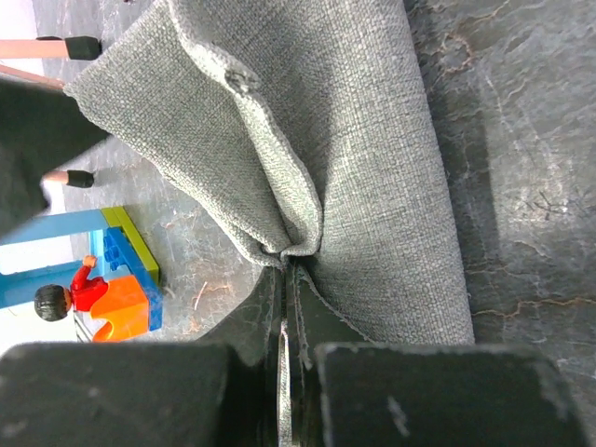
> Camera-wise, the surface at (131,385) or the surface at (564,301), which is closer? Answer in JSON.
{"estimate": "surface at (131,385)"}
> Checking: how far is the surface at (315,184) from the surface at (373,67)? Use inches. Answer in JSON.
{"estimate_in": 1.4}
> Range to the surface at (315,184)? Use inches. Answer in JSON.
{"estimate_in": 4.7}
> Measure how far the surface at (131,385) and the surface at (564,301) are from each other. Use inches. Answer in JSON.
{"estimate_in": 3.8}
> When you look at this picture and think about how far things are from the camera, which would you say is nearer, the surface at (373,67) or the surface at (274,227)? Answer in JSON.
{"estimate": "surface at (373,67)"}
